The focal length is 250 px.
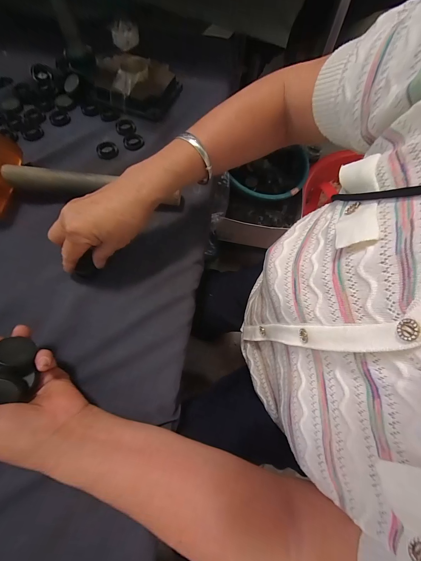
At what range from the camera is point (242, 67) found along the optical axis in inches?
35.33

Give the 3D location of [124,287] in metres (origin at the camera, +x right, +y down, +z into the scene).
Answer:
(-0.108, 0.009, 0.318)

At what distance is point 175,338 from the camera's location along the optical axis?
303mm

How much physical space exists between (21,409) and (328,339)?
0.26m

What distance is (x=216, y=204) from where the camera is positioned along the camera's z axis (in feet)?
2.25

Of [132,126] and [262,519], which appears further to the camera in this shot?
[132,126]

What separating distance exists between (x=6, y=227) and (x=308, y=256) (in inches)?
15.66

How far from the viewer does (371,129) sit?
20.2 cm

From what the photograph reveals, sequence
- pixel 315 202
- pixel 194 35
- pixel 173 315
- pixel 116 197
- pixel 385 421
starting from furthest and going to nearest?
pixel 315 202 > pixel 194 35 > pixel 173 315 > pixel 116 197 > pixel 385 421

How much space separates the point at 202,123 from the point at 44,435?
33.0cm

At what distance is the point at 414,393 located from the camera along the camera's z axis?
0.457ft

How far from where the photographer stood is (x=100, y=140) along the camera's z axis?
423 millimetres

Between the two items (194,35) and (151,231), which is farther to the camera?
(194,35)

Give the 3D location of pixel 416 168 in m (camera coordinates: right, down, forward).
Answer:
(0.129, -0.071, 0.158)

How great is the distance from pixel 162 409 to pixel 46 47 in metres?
1.05

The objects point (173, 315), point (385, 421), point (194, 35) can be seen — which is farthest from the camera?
point (194, 35)

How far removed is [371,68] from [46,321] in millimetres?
395

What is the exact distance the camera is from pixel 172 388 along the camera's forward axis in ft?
0.92

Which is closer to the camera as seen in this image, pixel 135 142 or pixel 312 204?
pixel 135 142

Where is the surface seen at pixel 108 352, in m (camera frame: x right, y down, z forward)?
(-0.114, 0.080, 0.283)

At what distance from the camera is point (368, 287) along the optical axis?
0.16 meters

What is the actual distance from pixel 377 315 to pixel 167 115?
479mm

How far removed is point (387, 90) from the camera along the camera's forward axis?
0.18 m
